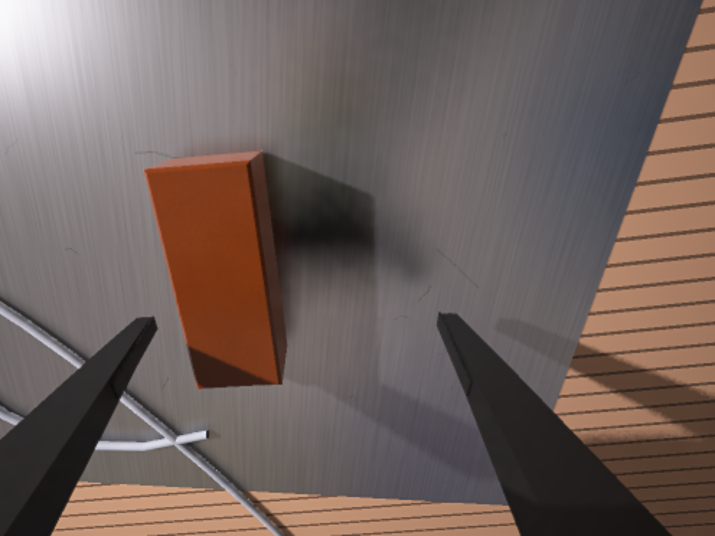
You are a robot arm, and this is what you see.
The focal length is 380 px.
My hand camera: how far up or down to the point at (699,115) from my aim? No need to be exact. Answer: Looks like 7 cm up.
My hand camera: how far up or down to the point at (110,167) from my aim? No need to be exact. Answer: Looks like 5 cm up.
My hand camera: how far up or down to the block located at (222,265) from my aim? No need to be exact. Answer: Looks like 3 cm up.
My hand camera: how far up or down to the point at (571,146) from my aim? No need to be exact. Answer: Looks like 6 cm up.
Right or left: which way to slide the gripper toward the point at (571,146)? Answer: Confirmed: right.
